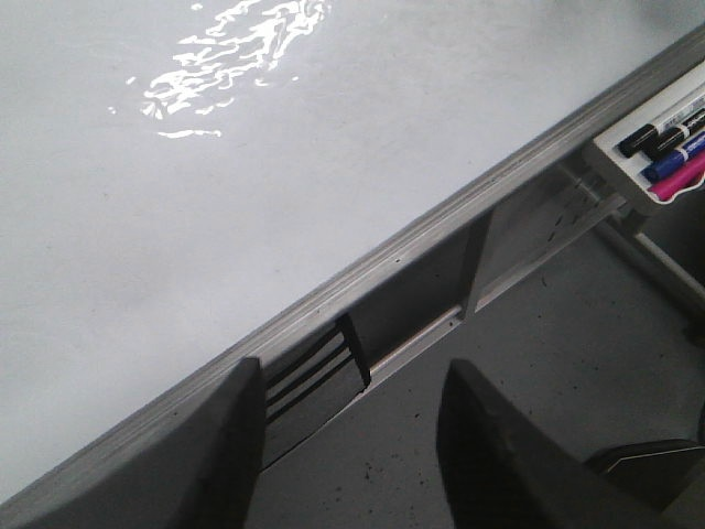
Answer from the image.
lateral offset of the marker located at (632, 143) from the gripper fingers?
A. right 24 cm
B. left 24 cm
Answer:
A.
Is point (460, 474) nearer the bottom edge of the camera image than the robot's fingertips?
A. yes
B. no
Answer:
A.
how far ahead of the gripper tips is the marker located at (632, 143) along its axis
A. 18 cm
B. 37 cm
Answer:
B.
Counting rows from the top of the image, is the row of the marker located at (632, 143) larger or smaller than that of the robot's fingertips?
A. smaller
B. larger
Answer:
A.
